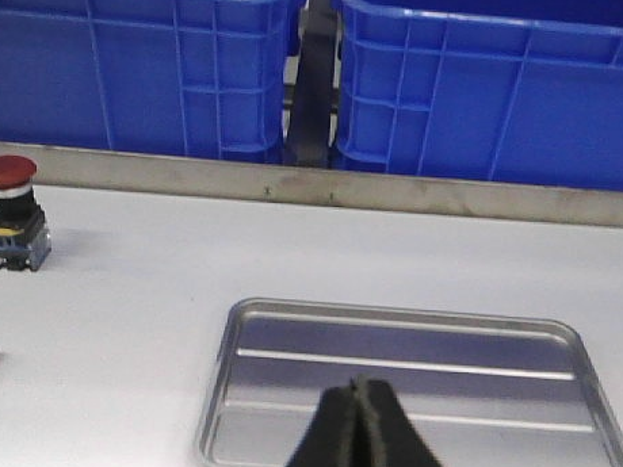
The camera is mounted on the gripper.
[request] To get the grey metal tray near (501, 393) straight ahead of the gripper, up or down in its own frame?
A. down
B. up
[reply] A. down
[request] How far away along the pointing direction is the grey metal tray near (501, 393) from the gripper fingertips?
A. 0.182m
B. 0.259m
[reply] B. 0.259m
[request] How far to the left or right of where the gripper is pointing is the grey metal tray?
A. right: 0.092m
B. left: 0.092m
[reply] A. right: 0.092m
